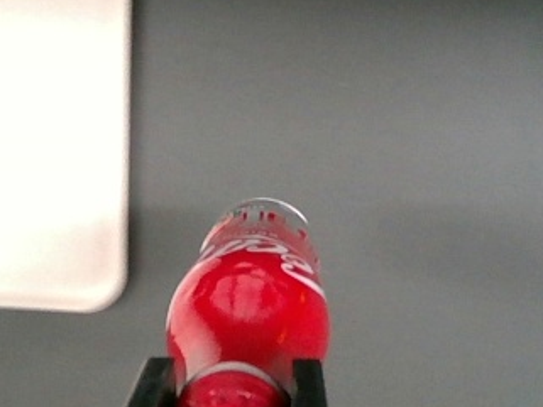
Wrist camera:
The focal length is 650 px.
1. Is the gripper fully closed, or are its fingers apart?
The gripper's fingers are apart, with one on either side of a red drink container.
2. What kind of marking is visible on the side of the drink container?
The drink container bears white, flowing script lettering.
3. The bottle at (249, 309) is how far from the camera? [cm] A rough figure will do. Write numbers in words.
seventeen centimetres
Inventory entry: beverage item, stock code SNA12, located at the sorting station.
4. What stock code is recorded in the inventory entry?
SNA12
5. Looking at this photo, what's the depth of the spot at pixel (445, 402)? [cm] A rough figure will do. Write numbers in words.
fifty-three centimetres
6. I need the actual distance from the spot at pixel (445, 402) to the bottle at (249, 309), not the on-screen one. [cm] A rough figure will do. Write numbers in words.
forty-one centimetres
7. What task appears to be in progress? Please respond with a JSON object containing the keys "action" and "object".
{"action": "grasping or holding", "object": "red drink container"}
